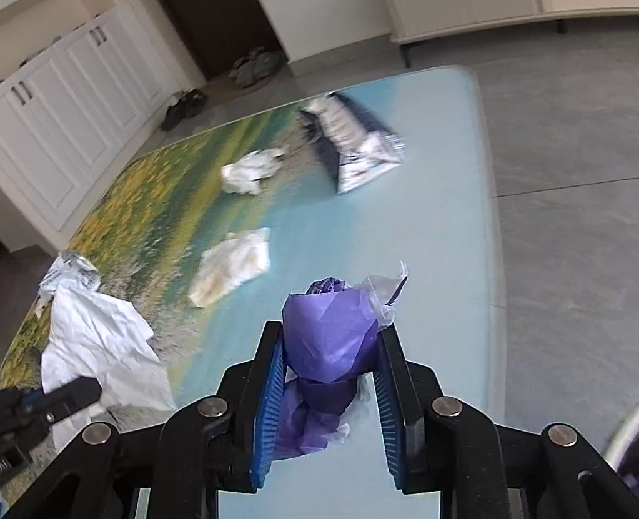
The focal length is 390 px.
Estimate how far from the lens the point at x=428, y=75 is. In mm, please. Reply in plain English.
The depth of the point at x=428, y=75 is 376 millimetres.
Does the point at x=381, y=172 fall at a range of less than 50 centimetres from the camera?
yep
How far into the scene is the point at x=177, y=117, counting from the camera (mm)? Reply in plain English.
Looking through the camera, the point at x=177, y=117 is about 2216 millimetres away.
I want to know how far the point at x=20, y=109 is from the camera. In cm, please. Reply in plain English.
In this image, the depth of the point at x=20, y=109 is roughly 144.7 centimetres.
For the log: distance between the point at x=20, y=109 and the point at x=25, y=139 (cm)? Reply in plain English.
The distance from the point at x=20, y=109 to the point at x=25, y=139 is 16.9 centimetres.
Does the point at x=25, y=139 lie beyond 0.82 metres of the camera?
yep
